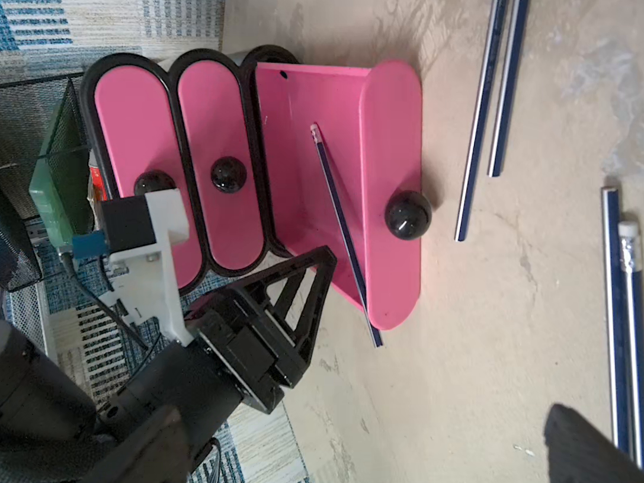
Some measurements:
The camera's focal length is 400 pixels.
Which way is the shiny black ball knob near column 409, row 208 from the gripper, left or right?
a. right b. left
a
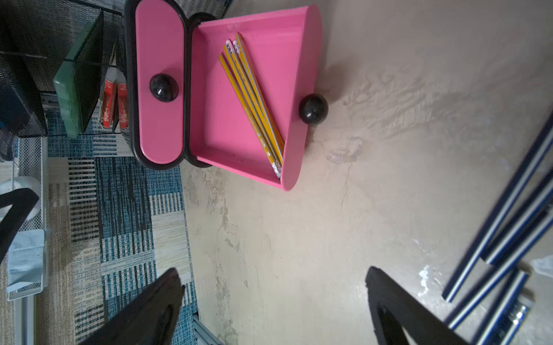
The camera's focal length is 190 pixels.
Which way is the black knob near column 164, row 86 from the gripper, left or right?
a. left b. right
a
